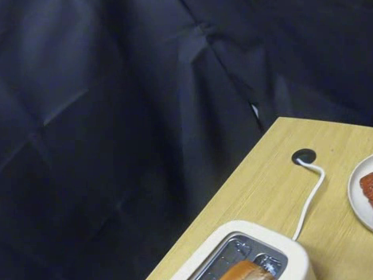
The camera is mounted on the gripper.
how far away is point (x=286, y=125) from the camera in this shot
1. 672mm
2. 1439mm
1.
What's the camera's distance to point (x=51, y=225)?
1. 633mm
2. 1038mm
1.
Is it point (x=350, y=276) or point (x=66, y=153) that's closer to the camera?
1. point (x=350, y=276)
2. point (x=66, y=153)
1.
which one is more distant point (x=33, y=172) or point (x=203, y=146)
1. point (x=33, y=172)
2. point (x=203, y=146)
2.
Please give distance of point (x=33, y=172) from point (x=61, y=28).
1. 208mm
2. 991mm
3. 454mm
3.
